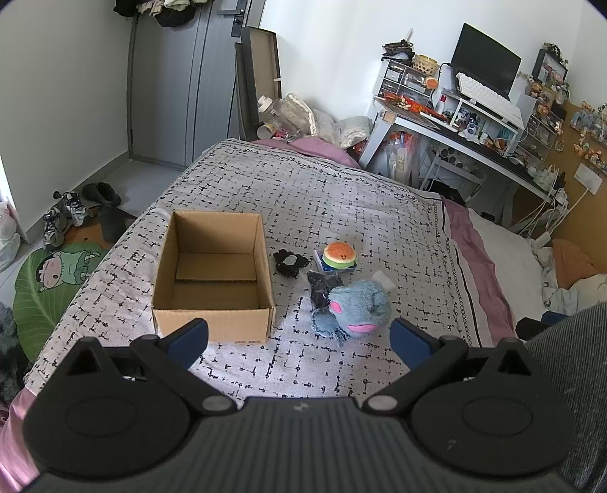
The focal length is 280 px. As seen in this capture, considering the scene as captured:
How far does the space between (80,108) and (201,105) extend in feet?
2.249

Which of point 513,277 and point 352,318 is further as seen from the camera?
point 513,277

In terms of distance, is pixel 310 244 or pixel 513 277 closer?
pixel 310 244

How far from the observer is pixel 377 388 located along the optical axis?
0.368 meters

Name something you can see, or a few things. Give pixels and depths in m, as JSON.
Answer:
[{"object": "bed", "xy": [342, 197], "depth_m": 0.749}, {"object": "empty cardboard box", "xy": [214, 281], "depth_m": 0.463}]

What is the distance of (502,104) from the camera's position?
2.818 feet

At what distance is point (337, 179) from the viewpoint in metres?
0.827

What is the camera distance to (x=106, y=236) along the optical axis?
1041mm

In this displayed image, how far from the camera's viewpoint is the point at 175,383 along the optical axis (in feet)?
0.210

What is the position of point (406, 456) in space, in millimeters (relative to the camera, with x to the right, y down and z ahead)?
(21, 39, 41)

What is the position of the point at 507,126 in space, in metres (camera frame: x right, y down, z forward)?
(0.890, -0.544, 0.882)

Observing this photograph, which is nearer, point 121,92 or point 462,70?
point 462,70

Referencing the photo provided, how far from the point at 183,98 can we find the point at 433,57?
4.271 feet

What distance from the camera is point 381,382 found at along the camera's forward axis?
1.239 ft

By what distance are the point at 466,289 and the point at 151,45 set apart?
5.971ft

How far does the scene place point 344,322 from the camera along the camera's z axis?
1.343 feet

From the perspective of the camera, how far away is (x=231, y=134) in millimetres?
1410

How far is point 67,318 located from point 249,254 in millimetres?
350
